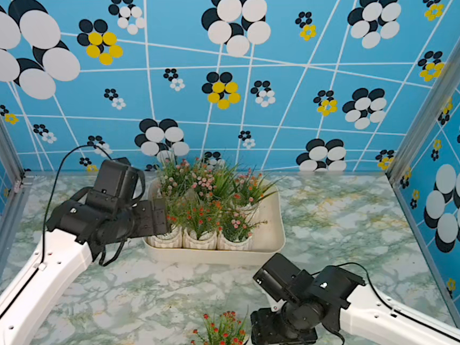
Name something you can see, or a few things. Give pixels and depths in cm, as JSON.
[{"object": "front centre potted gypsophila", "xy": [220, 342], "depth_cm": 73.8}, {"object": "back left potted gypsophila", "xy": [177, 179], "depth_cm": 102.8}, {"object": "front right pink potted gypsophila", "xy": [215, 184], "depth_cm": 99.8}, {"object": "middle centre potted gypsophila", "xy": [236, 222], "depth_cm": 93.2}]
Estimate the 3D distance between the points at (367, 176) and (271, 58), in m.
0.515
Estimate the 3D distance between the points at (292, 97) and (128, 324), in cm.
72.9
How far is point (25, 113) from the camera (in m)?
1.097
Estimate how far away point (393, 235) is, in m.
1.085
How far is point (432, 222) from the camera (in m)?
1.091
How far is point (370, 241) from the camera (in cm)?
106.7
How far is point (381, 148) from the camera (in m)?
1.192
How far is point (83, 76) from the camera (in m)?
1.011
